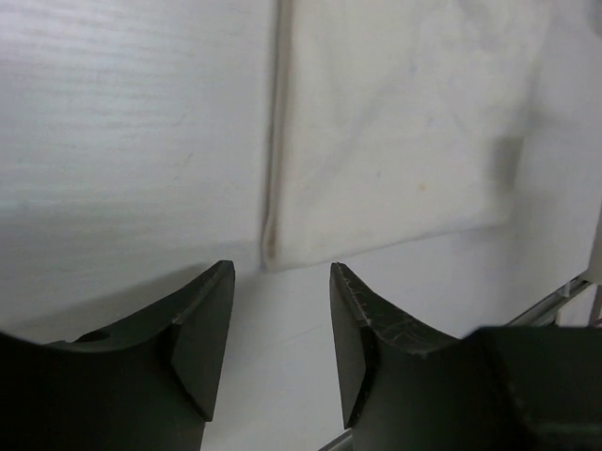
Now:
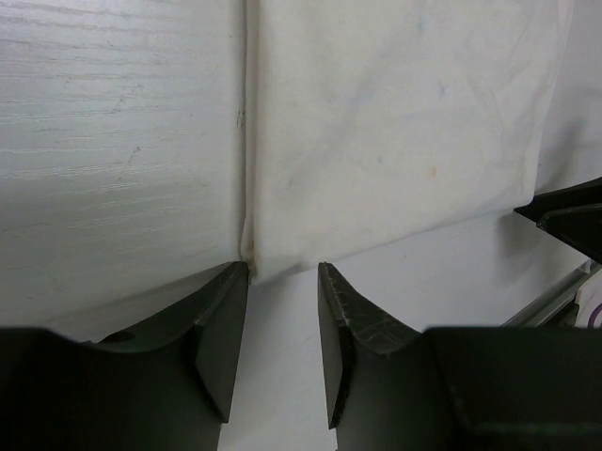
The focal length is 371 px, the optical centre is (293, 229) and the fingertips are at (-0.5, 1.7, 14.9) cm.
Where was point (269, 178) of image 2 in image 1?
[291, 183]
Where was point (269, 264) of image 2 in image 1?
[286, 257]
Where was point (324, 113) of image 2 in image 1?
[335, 134]
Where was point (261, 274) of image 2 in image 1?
[278, 267]
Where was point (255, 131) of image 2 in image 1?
[279, 146]
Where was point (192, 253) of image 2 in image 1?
[221, 247]
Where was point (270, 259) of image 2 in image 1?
[288, 252]
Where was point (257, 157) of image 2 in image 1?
[279, 168]
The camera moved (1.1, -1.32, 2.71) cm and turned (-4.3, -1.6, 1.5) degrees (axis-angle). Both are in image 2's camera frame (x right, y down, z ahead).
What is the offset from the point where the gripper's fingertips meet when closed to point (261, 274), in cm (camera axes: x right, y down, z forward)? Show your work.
In image 1: (278, 267)
Lens distortion: small
With the camera's turn undone = (278, 267) rotated by (4.3, 1.6, -1.5) degrees = (289, 239)
Shift in y = 239 - 274 = -35 px
Pixels from centre = 239 - 229 = 10 px
Depth = (focal length * move down - pixels from centre * move ahead) / shift = (371 * (-1.32) - 10 * 2.71) / (-35) = (-489.72 - 27.1) / (-35) = -516.82 / (-35) = 14.8 cm
Right of the camera = (x - centre x) * depth / focal length = (261 - 293) * 14.8 / 371 = -1.3 cm
Down from the camera = (y - centre y) * depth / focal length = (274 - 229) * 14.8 / 371 = 1.8 cm
Offset = (right, down, depth) - fingertips = (-1.3, 1.8, 14.8) - (-0.5, 1.7, 14.9) = (-0.8, 0.1, -0.1) cm
Between the fingers? yes
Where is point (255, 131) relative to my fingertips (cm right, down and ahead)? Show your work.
In image 1: (279, 146)
Lens distortion: small
With the camera's turn undone = (279, 146) rotated by (4.3, 1.6, -1.5) degrees = (287, 117)
Shift in x = 287 - 255 = 32 px
Pixels from centre = 287 - 293 = -6 px
Depth = (focal length * move right - pixels from centre * move ahead) / shift = (371 * 1.1 - (-6) * 2.71) / 32 = (408.1 - (-16.26)) / 32 = 424.36 / 32 = 13.3 cm
Right of the camera = (x - centre x) * depth / focal length = (255 - 293) * 13.3 / 371 = -1.4 cm
Down from the camera = (y - centre y) * depth / focal length = (131 - 229) * 13.3 / 371 = -3.5 cm
Offset = (right, down, depth) - fingertips = (-1.4, -3.5, 13.3) - (-0.5, 1.7, 14.9) = (-0.9, -5.2, -1.6) cm
Between the fingers? no
